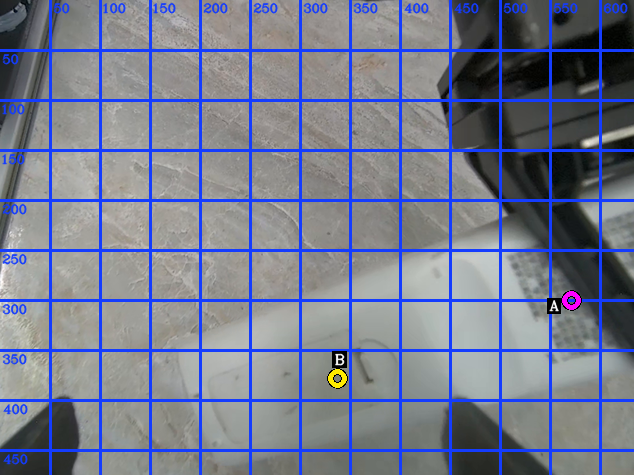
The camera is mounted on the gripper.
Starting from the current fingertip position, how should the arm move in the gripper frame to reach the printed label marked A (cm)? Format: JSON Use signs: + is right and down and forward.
{"right_cm": 9, "down_cm": -1, "forward_cm": 2}
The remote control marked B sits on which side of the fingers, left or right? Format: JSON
{"answer": "right"}
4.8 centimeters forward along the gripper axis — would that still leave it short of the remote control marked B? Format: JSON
{"answer": false}
